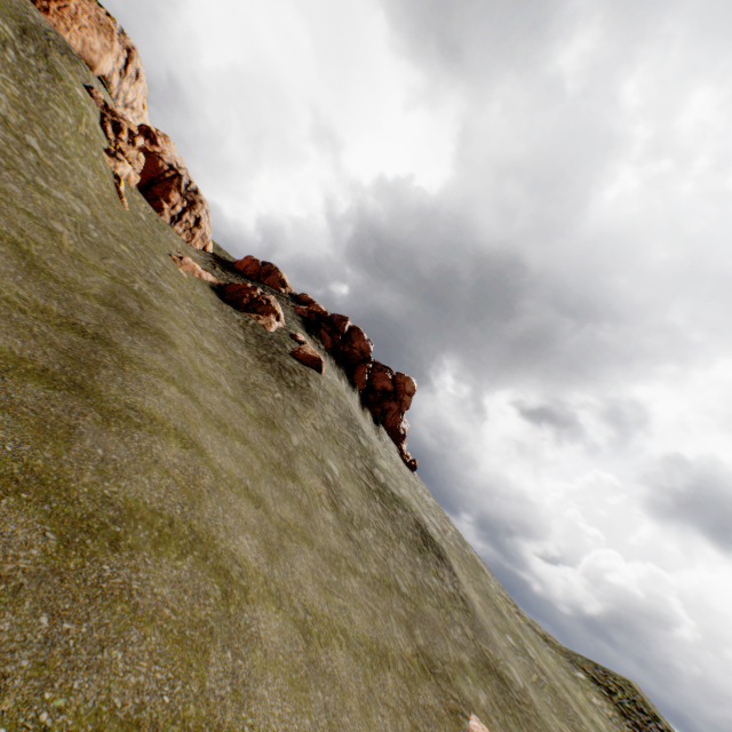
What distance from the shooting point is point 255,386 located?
20.1 metres

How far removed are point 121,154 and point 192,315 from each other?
1619 centimetres

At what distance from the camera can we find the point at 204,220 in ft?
129

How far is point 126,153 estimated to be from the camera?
2892 centimetres

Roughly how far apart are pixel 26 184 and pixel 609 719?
55412 millimetres

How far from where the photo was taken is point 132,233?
74.5 ft

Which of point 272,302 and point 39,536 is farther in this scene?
point 272,302

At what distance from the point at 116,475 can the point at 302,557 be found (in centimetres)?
677

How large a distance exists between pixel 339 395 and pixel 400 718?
21542mm

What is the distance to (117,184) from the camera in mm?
25562

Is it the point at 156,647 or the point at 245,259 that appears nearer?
the point at 156,647

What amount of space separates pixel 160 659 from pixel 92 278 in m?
13.5

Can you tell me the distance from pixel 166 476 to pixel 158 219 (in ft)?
108

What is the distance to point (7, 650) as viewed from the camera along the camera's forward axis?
3.99 metres

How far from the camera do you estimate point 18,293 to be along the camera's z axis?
9461 millimetres

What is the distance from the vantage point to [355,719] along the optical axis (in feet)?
27.5

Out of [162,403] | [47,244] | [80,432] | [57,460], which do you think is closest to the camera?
[57,460]

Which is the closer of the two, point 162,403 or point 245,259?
point 162,403

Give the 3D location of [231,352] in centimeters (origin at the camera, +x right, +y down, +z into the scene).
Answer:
(-788, -77, 2145)

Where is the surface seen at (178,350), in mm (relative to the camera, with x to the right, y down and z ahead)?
(-7409, -612, 14500)

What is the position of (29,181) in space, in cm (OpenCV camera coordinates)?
(-1380, -757, 1499)

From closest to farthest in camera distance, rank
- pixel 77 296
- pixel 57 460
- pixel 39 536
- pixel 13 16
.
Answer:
1. pixel 39 536
2. pixel 57 460
3. pixel 77 296
4. pixel 13 16

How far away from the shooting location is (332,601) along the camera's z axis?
11.6 metres
